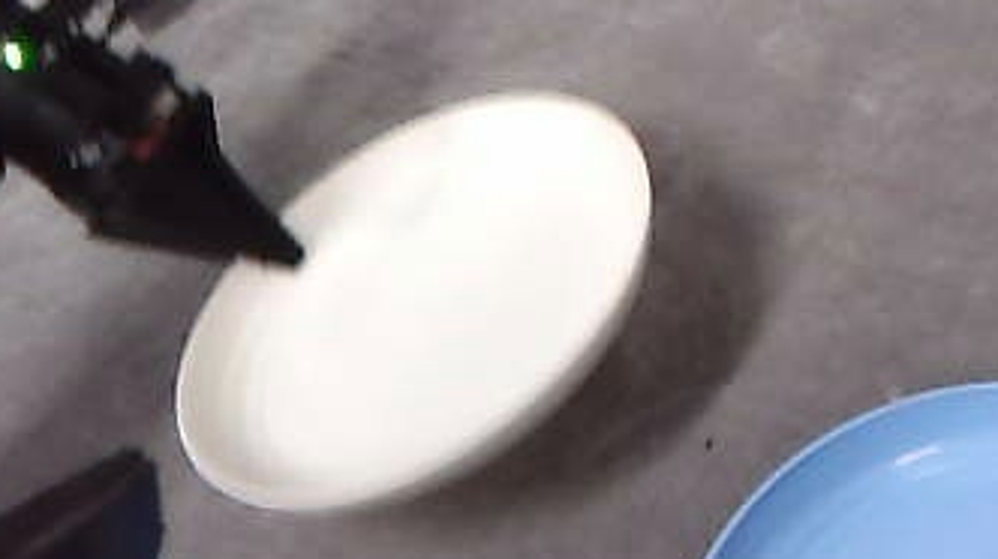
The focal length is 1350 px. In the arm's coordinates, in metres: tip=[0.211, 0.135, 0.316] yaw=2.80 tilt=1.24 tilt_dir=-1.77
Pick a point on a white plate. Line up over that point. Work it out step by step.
White plate: at (461, 287)
Where the gripper would land: below the image
Gap right in the image: about -0.176 m
Gap up in the image: about 0.294 m
Image right, in the arm's axes = (cos(yaw), sin(yaw)) = (cos(2.80), sin(2.80)) = (-0.942, 0.335)
Image up, in the arm's axes = (-sin(yaw), cos(yaw)) = (-0.335, -0.942)
Move = gap right * image right + gap up * image up = -0.176 * (-0.942, 0.335) + 0.294 * (-0.335, -0.942) = (0.067, -0.336) m
Target = tip + move = (0.211, 0.135) + (0.067, -0.336) = (0.278, -0.201) m
Length of the move = sqrt(0.067^2 + (-0.336)^2) = 0.343 m
Lined up to begin with (within 0.02 m)? 0.343 >= 0.02, so no
